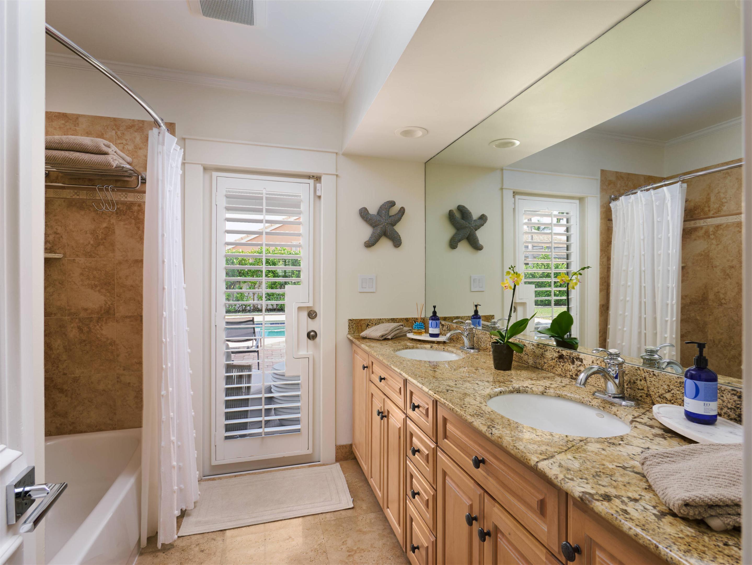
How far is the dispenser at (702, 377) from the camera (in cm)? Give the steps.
Endpoints: (700, 342), (700, 424)
True size ≈ 19.9 cm
Size in the image = 424 − 342 = 82 px
Focal length ≈ 390 px
Distance from the camera = focal length × true size ÷ size in the image = 390 × 19.9 ÷ 82 = 94.6 cm
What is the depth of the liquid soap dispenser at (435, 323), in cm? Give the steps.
Endpoints: (434, 305), (434, 338)
True size ≈ 19.6 cm
Size in the image = 338 − 305 = 33 px
Distance from the camera = focal length × true size ÷ size in the image = 390 × 19.6 ÷ 33 = 231.6 cm
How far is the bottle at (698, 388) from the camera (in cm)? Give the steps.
Endpoints: (700, 342), (700, 424)
True size ≈ 19.9 cm
Size in the image = 424 − 342 = 82 px
Distance from the camera = focal length × true size ÷ size in the image = 390 × 19.9 ÷ 82 = 94.6 cm
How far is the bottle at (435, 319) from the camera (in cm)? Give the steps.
Endpoints: (434, 305), (434, 337)
True size ≈ 19.6 cm
Size in the image = 337 − 305 = 32 px
Distance from the camera = focal length × true size ÷ size in the image = 390 × 19.6 ÷ 32 = 238.9 cm
